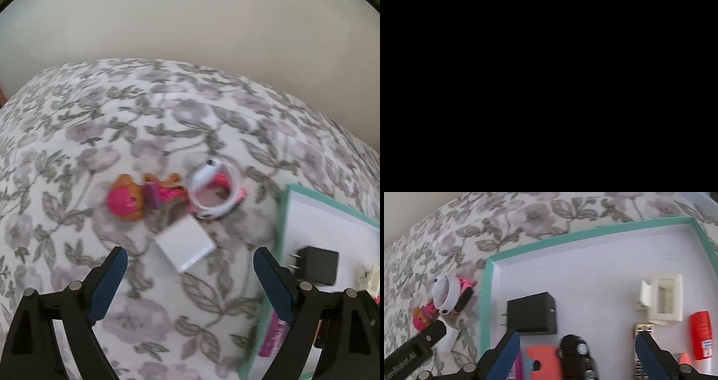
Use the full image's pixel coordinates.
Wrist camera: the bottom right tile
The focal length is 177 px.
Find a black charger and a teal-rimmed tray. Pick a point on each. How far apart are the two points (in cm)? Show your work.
Black charger: at (532, 314), depth ≈ 17.4 cm
Teal-rimmed tray: at (486, 311), depth ≈ 19.6 cm
Gap in the image plane ≈ 6.5 cm
Depth gap = 19.6 - 17.4 = 2.2 cm
Distance = sqrt(gap in the image plane^2 + depth gap^2) = sqrt(6.5^2 + 2.2^2) = 6.9 cm
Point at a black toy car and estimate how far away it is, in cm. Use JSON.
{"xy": [580, 371], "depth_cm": 14.2}
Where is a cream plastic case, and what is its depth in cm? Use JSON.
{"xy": [661, 299], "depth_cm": 16.2}
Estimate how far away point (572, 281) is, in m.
0.21
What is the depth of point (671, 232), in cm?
21.4
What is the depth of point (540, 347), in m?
0.17
